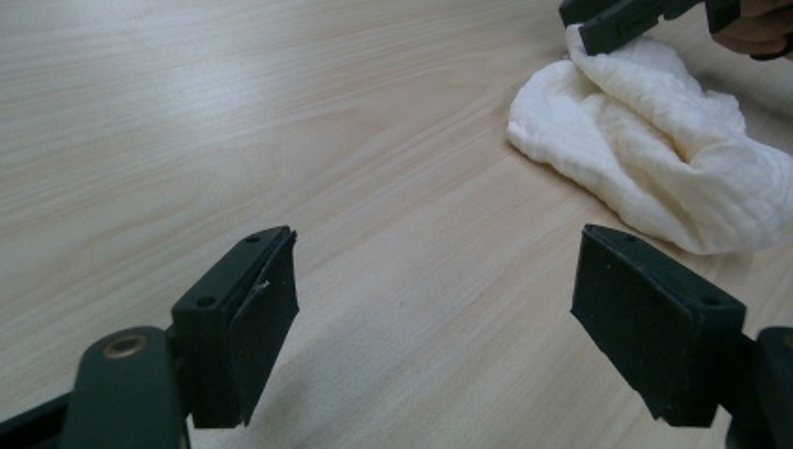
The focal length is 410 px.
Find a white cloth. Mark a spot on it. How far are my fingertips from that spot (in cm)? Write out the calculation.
Where the fingertips would meet: at (431, 251), depth ≈ 11.4 cm
White cloth: at (616, 116), depth ≈ 22.0 cm
Forward = object depth - fingertip depth = 22.0 - 11.4 = 10.6 cm
Right of the fingertips ≈ 11.0 cm
Down from the fingertips ≈ -6.6 cm
Straight-line distance = √(forward² + right² + down²) = √(10.6² + 11.0² + (-6.6)²) = 16.6 cm
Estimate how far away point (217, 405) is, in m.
0.068
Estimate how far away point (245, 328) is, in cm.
7.1
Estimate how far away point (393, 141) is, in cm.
20.3
